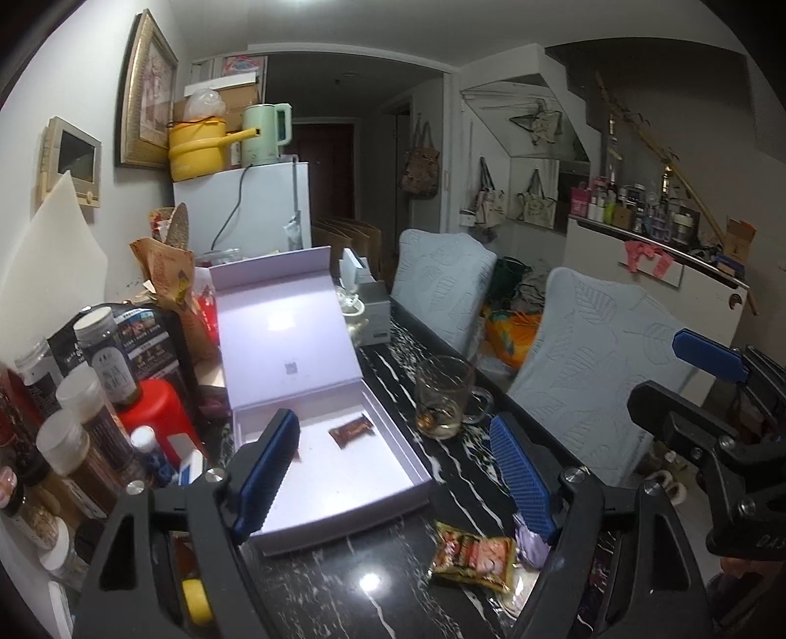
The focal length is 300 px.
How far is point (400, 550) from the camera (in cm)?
28.9
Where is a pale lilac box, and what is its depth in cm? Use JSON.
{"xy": [324, 456], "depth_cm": 41.4}
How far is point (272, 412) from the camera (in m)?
0.442
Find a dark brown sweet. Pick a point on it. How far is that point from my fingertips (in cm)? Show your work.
Where the fingertips would meet: at (390, 411), depth ≈ 13.1 cm
Dark brown sweet: at (351, 430), depth ≈ 45.1 cm
Forward = object depth − fingertip depth = 45.1 − 13.1 = 32.0 cm
Right of the fingertips ≈ -6.2 cm
Down from the fingertips ≈ 11.8 cm
Total distance = √(forward² + right² + down²) = √(32.0² + (-6.2)² + 11.8²) = 34.7 cm
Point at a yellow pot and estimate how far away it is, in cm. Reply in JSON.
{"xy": [199, 150], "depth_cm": 71.7}
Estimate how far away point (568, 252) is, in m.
1.579
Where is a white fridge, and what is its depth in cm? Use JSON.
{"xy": [256, 206], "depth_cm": 93.5}
